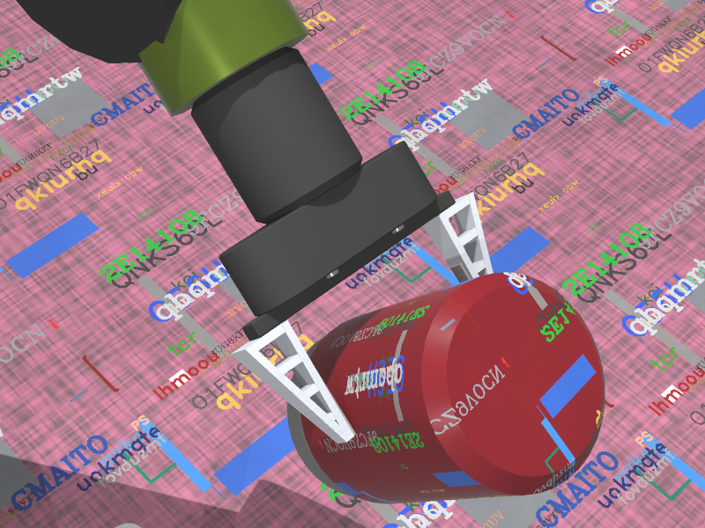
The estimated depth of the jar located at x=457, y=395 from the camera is 43 centimetres.
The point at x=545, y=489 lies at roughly 44 centimetres from the camera.
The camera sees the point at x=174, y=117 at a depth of 100 centimetres.
